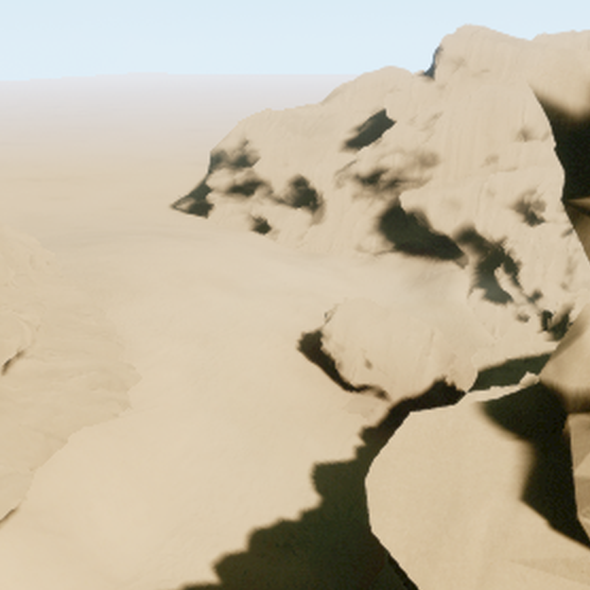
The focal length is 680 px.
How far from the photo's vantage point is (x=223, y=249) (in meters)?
73.4

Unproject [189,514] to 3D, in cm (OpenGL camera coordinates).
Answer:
(-530, -1091, -3337)

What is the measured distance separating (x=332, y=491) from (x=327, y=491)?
0.24m

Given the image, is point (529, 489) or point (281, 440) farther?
point (281, 440)

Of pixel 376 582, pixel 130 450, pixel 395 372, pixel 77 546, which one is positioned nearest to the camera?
pixel 376 582

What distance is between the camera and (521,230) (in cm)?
6762

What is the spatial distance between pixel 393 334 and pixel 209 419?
1490cm

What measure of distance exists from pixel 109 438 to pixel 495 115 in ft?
211

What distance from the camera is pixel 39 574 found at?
25108 millimetres

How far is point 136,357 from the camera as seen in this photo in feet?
142

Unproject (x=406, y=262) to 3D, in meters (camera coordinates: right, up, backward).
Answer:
(12.17, 3.59, -76.83)

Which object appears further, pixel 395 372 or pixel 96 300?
pixel 96 300

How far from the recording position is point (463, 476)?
577 centimetres

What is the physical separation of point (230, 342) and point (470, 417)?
139ft

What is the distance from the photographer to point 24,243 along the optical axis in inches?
1748

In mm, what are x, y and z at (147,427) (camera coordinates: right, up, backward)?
(-8224, -7342, -36929)

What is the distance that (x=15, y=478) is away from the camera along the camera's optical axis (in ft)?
84.2

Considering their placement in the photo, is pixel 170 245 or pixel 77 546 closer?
pixel 77 546

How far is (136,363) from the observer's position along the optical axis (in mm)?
42558

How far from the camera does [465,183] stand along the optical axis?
254 feet

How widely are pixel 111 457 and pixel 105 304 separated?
1979cm

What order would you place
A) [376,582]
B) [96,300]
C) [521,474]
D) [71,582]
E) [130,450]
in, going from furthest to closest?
[96,300] → [130,450] → [71,582] → [376,582] → [521,474]

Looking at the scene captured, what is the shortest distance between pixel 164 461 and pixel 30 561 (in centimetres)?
1085
